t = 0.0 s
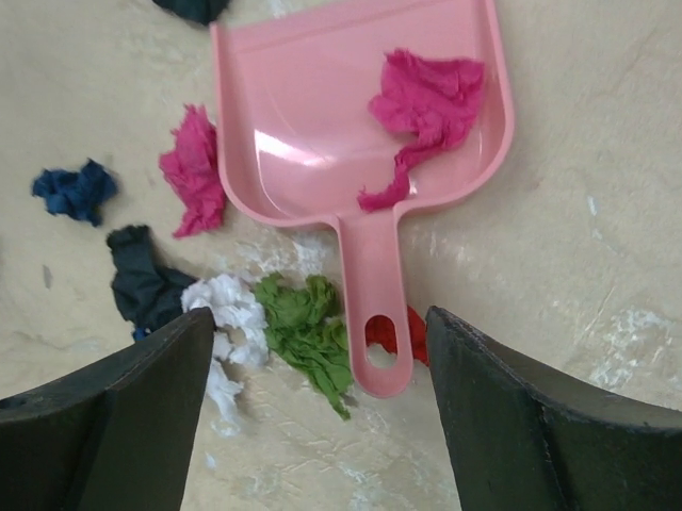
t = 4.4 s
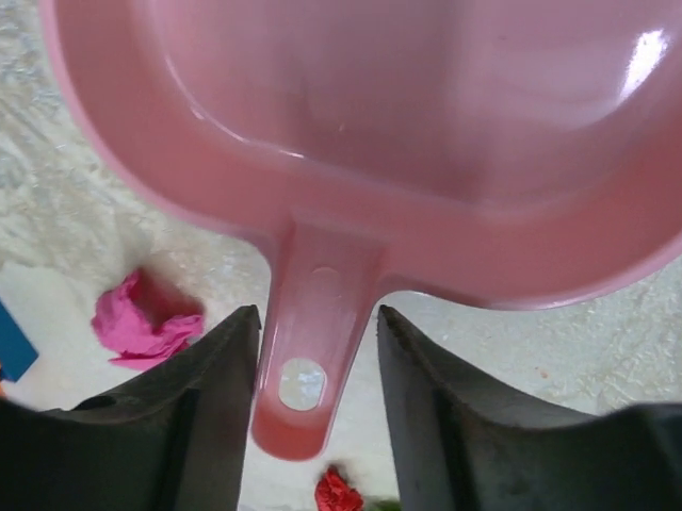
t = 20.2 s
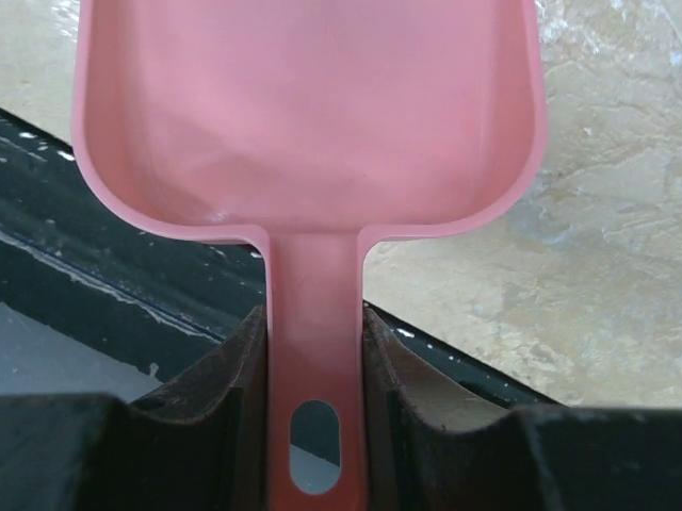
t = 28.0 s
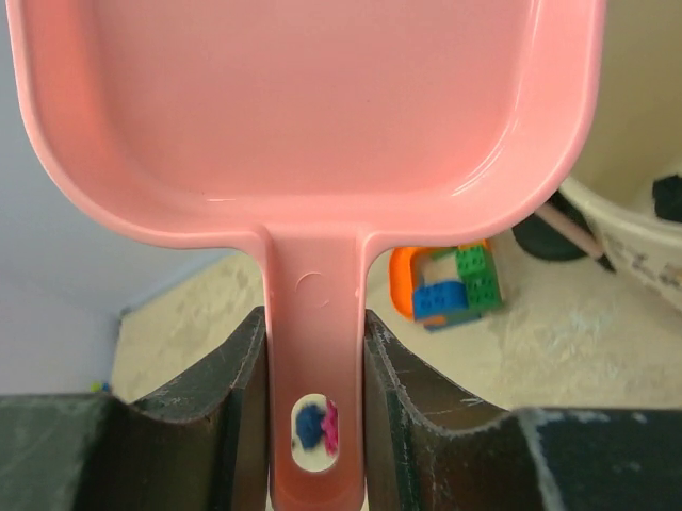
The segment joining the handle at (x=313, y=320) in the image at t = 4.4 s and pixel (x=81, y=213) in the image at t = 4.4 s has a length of 10.5 cm.
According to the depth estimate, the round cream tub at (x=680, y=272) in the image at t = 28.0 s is 27.2 cm from the camera.
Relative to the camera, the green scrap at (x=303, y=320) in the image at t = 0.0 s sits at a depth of 22.7 cm.
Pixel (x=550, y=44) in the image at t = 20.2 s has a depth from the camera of 18.5 cm.
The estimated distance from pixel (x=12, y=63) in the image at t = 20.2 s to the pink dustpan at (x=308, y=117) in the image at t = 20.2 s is 16.0 cm.
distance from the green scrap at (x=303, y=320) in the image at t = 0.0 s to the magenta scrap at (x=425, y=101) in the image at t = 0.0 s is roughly 12.3 cm
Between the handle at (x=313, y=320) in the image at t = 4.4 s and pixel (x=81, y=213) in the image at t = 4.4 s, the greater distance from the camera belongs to pixel (x=81, y=213) in the image at t = 4.4 s.
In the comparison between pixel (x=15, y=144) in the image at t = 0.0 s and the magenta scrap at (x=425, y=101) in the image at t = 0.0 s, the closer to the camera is the magenta scrap at (x=425, y=101) in the image at t = 0.0 s.
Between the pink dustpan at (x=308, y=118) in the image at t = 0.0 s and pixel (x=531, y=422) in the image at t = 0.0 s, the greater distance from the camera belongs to the pink dustpan at (x=308, y=118) in the image at t = 0.0 s.
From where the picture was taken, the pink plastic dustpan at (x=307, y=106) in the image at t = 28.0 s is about 13.0 cm away.
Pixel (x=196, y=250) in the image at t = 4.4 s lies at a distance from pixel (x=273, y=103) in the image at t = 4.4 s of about 7.0 cm.
